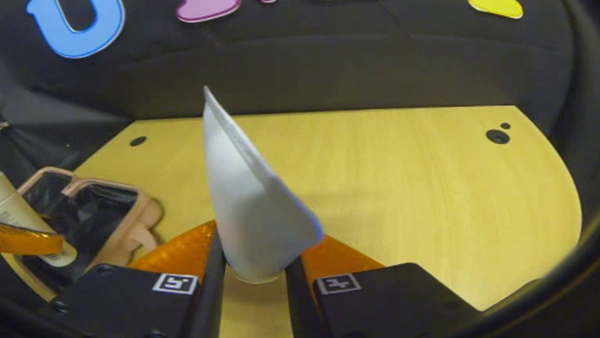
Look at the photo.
- sensor-to-worktop at 414,173 distance: 0.349 m.
- real distance the spot at 141,1 to the worktop at 414,173: 0.592 m.
- the spot at 411,179 depth (from camera): 0.341 m.
- lens-to-spot at 337,170 distance: 0.379 m.
